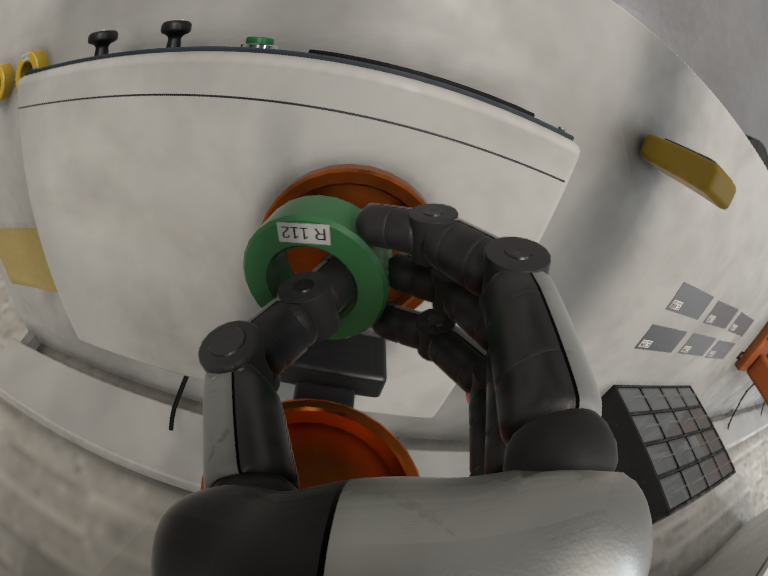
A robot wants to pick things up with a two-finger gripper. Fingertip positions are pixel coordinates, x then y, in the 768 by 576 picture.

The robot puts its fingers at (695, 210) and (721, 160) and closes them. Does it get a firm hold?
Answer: Yes

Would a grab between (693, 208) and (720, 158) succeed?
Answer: Yes

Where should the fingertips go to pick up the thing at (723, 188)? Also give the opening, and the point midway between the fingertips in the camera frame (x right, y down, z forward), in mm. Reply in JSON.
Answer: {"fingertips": [[690, 199], [711, 156]], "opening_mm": 53, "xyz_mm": [312, -108, 198]}

